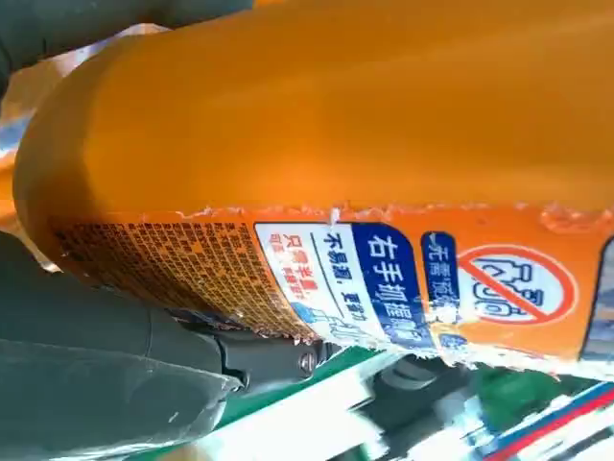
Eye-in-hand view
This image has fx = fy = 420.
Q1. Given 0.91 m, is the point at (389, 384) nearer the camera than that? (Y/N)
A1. Y

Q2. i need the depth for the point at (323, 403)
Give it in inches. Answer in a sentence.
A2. The point at (323, 403) sits 27.8 in from the camera.

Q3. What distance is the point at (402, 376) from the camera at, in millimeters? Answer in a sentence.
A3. The camera sees the point at (402, 376) at a depth of 718 mm.

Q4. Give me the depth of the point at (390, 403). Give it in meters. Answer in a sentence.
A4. The point at (390, 403) is at a depth of 0.739 m.

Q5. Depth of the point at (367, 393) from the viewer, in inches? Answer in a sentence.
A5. The camera is separated from the point at (367, 393) by 29.1 in.

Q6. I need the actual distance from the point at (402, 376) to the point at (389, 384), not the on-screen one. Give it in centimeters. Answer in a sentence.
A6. In the real scene, the point at (402, 376) and the point at (389, 384) are separated by 2.8 cm, point to point.

